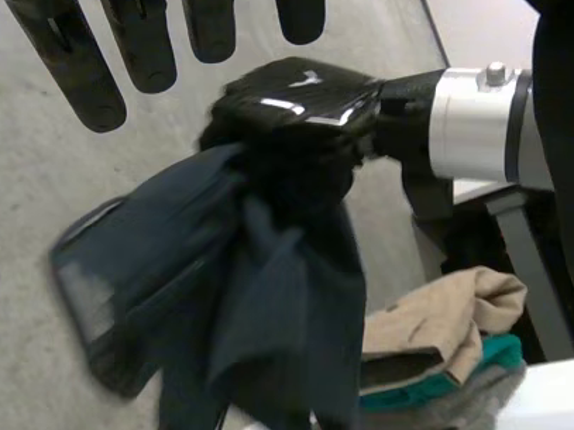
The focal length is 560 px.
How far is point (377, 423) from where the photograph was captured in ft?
2.01

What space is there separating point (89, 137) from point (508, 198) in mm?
1223

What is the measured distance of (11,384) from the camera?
0.64 m

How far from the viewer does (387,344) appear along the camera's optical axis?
0.57 metres

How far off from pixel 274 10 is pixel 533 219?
0.97 m

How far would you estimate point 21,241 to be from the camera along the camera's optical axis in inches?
28.04

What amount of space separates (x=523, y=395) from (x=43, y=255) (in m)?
0.62

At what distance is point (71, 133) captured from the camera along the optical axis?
82.7 centimetres

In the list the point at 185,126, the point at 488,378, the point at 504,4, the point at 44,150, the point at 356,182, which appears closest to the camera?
the point at 488,378

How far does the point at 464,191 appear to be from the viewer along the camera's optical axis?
1.70 meters

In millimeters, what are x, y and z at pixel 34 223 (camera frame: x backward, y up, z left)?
(-735, -12, 326)

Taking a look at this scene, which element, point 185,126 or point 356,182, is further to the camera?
point 356,182

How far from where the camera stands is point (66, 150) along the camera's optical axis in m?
0.81

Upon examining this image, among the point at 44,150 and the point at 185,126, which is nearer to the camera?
the point at 44,150

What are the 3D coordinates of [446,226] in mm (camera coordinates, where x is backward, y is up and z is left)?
(-1942, -41, -567)

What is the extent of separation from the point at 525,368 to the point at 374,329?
0.21 meters

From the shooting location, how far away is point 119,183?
867 mm

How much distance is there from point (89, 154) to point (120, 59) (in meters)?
0.20

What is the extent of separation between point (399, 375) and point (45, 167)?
0.55m

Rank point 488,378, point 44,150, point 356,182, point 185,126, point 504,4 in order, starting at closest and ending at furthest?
1. point 488,378
2. point 44,150
3. point 185,126
4. point 356,182
5. point 504,4

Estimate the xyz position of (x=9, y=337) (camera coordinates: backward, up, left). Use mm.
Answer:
(-660, -145, 327)

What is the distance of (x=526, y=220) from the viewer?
1.60m
